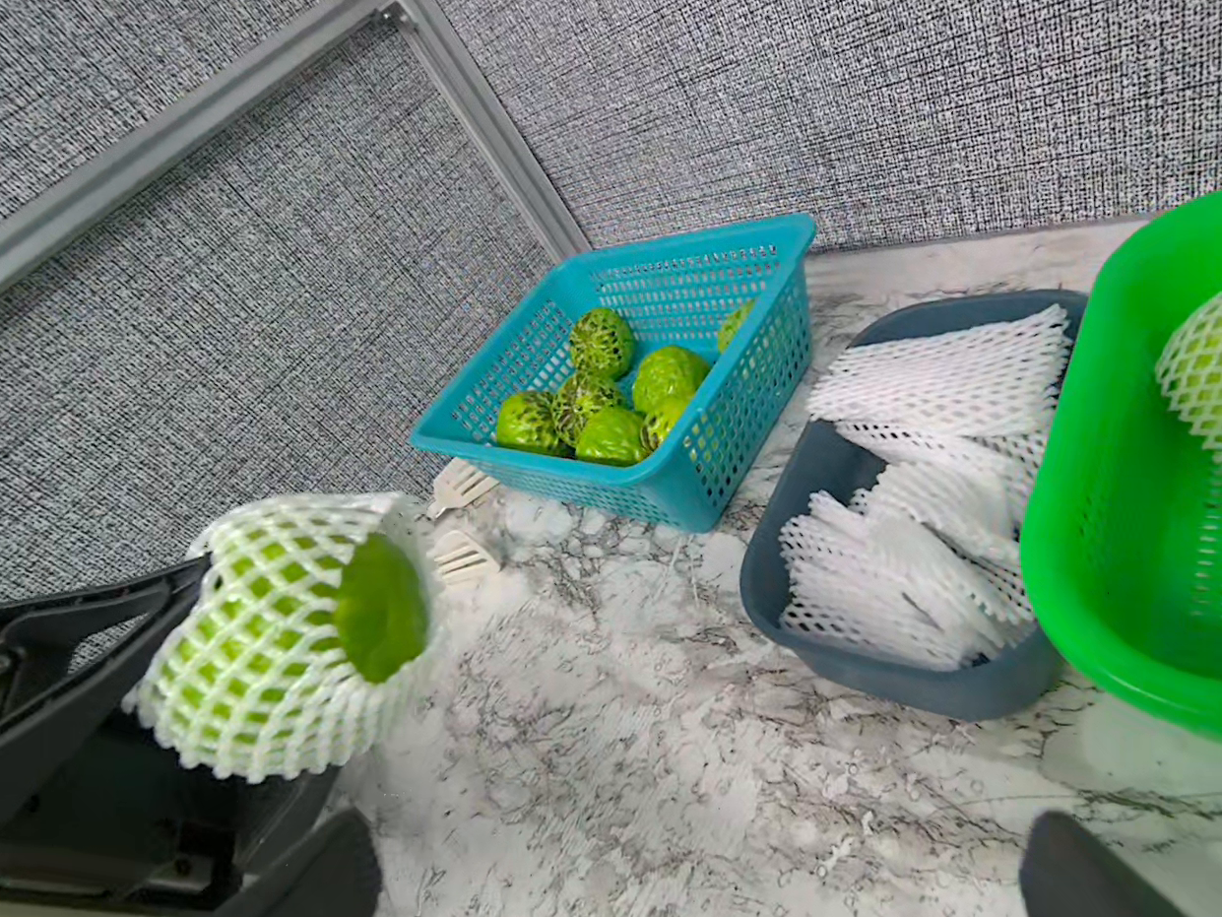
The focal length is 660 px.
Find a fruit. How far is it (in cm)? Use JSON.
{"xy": [671, 372], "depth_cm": 56.0}
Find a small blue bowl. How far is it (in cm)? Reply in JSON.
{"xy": [993, 688], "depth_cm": 28.6}
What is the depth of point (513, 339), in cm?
71.3
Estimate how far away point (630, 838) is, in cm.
38.7
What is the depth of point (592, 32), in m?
0.677
